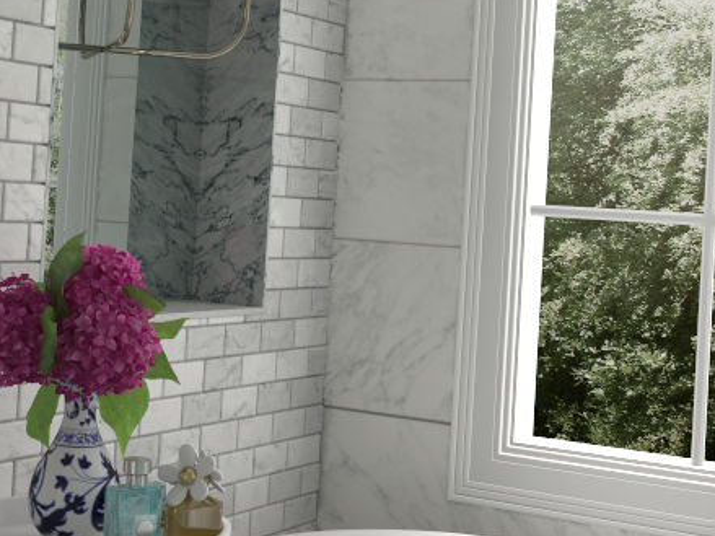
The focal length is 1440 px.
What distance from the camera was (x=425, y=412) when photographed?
127 inches

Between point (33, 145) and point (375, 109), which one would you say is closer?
point (33, 145)

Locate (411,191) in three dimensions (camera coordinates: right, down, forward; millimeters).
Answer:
(120, -172, 3225)

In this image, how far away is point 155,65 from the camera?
9.87 feet

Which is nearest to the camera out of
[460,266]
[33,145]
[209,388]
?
[33,145]

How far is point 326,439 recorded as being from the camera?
3344mm

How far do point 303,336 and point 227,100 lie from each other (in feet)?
1.82

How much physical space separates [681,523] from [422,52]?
1.15 m

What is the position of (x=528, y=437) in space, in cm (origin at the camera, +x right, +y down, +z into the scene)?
(37, 37, 319)

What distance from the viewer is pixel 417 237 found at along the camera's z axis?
322 cm

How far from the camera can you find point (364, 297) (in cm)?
329

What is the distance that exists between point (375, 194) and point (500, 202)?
12.3 inches

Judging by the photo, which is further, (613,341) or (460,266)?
(613,341)

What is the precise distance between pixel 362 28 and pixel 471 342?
29.9 inches

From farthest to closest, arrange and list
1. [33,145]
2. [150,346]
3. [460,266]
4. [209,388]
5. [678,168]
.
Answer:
[678,168] > [460,266] > [209,388] > [33,145] > [150,346]

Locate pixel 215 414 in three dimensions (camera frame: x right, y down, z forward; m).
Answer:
(-0.29, 0.30, 2.97)

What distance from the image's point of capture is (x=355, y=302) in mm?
3300

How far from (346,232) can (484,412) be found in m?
0.52

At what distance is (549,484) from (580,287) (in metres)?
5.44

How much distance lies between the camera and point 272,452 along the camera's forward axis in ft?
10.4

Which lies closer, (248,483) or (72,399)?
(72,399)

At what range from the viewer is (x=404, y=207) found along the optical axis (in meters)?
3.23

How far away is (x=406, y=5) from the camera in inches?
127
